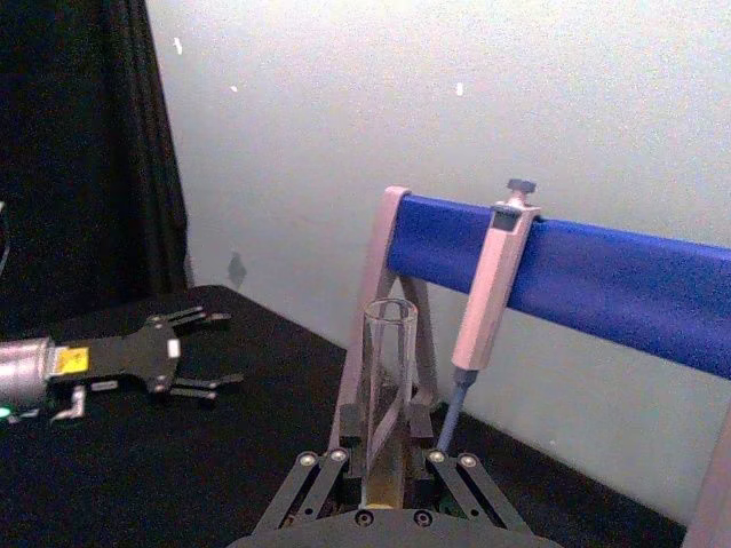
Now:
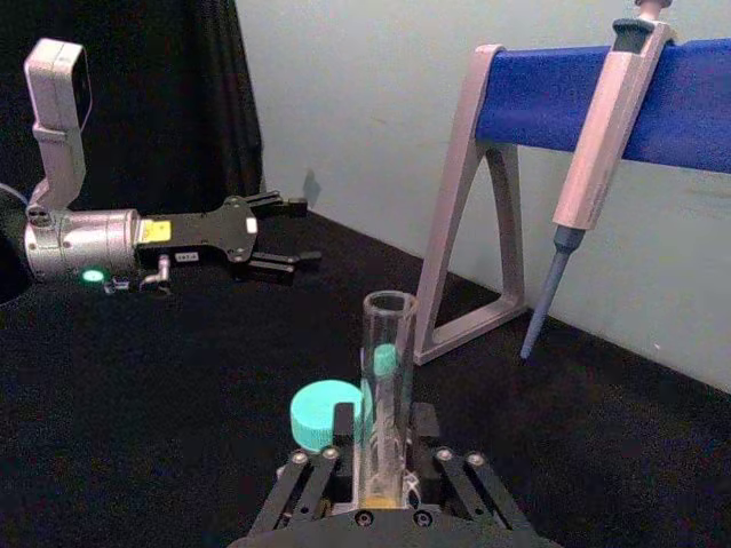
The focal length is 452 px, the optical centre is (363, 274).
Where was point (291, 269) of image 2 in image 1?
[213, 395]
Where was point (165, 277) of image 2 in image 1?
[79, 412]
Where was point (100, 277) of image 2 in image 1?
[6, 413]
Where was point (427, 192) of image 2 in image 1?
[348, 288]
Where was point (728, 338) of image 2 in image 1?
[605, 438]
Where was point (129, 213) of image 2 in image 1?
[43, 343]
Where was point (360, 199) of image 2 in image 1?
[285, 287]
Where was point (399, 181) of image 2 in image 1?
[322, 275]
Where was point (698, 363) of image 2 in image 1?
[585, 458]
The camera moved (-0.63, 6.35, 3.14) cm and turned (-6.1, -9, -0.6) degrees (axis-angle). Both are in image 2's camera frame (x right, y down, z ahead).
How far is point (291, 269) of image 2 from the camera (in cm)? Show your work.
Same point in image 1: (213, 395)
Lens distortion: small
Without the rotation = (213, 395) rotated by (6.1, 9, 0.6) degrees = (290, 340)
Shift in y = 340 - 269 = 71 px
Pixels from centre = 340 - 274 = 66 px
Depth = (focal length · move down - pixels from centre · move ahead) / shift = (452 · 6.35 - 66 · 3.14) / 71 = (2870.2 - 207.24) / 71 = 2662.96 / 71 = 37.5 cm
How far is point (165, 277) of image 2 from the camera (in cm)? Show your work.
Same point in image 1: (79, 412)
Lens distortion: small
Without the rotation = (79, 412) rotated by (6.1, 9, 0.6) degrees = (174, 350)
Shift in y = 350 - 277 = 73 px
Pixels from centre = 350 - 274 = 76 px
Depth = (focal length · move down - pixels from centre · move ahead) / shift = (452 · 6.35 - 76 · 3.14) / 73 = (2870.2 - 238.64) / 73 = 2631.56 / 73 = 36.0 cm
